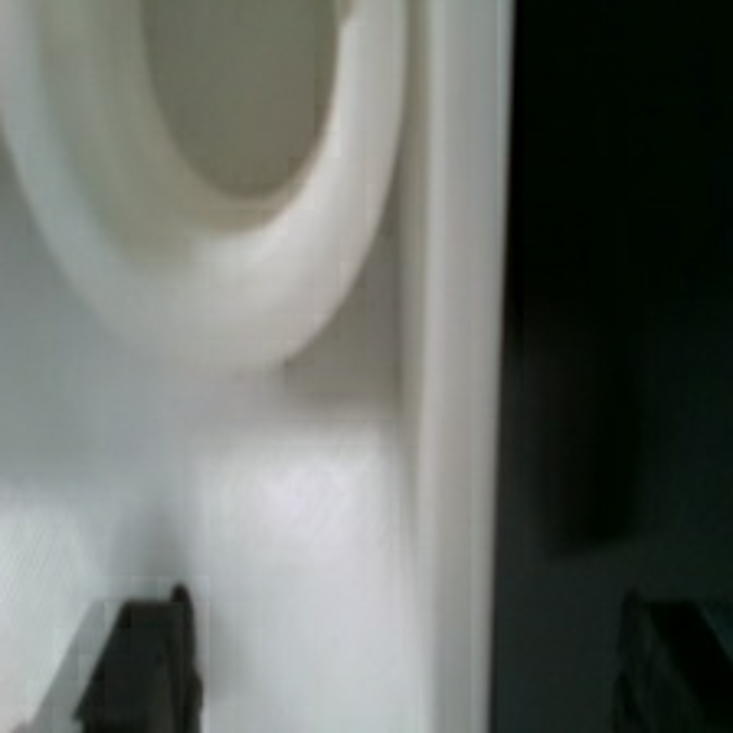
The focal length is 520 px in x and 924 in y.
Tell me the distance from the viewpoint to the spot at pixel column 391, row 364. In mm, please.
79 mm
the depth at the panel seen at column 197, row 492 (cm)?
8.1 cm
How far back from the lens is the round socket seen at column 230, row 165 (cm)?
6.9 cm
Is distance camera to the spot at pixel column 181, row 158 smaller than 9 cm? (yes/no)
yes
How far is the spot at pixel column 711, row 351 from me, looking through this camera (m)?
0.086 m
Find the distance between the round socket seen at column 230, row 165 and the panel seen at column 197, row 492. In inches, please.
1.2 in
